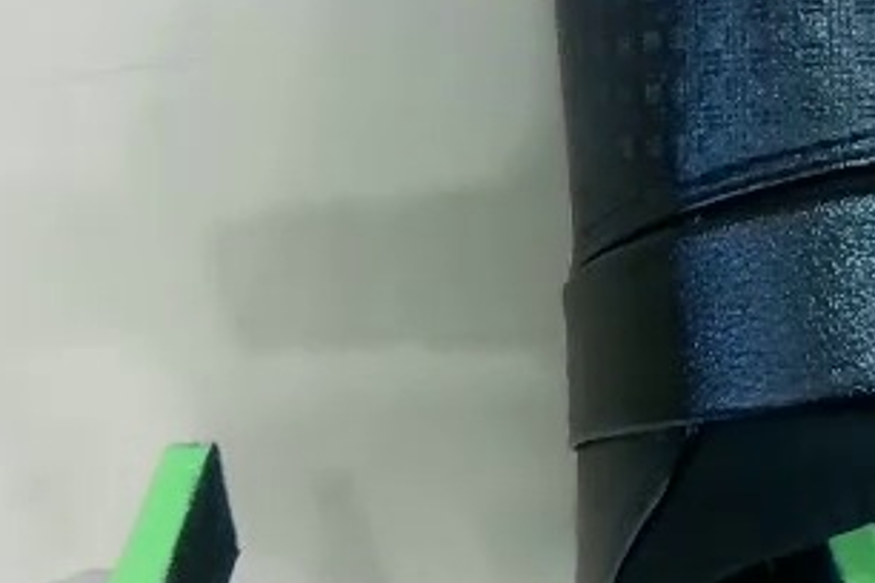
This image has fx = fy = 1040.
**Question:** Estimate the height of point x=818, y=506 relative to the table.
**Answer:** about 0.094 metres

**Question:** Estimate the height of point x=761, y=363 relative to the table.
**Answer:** about 0.086 metres

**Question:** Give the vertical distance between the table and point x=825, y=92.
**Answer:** about 0.070 metres

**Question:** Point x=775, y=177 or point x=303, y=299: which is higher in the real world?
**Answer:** point x=775, y=177

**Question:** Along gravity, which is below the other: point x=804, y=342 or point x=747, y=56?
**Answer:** point x=747, y=56

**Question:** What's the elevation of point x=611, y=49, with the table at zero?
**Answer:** about 0.050 metres

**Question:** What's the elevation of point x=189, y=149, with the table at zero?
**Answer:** about 0.000 metres

